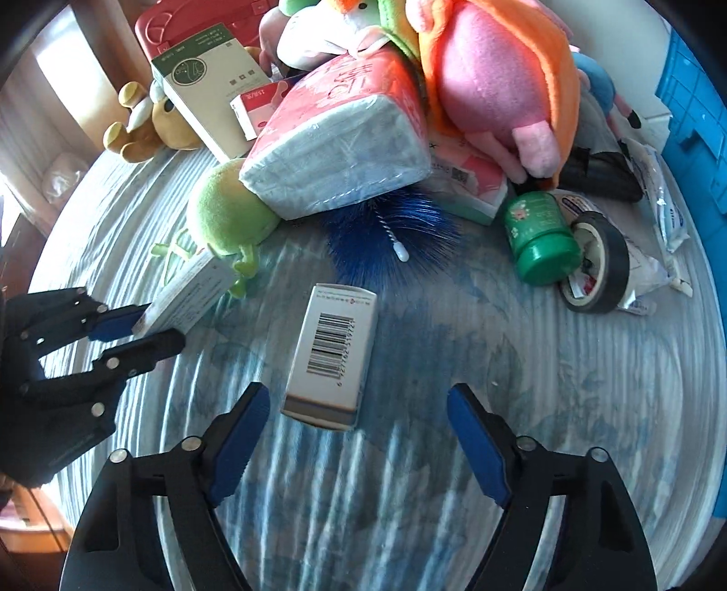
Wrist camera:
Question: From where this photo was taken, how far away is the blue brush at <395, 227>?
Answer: 0.129 m

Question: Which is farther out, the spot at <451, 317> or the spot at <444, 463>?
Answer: The spot at <451, 317>

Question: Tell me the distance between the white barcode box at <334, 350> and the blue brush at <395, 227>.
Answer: 0.064 m

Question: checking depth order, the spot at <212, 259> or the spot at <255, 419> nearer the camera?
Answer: The spot at <255, 419>

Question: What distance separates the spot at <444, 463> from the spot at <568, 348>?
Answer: 0.091 m

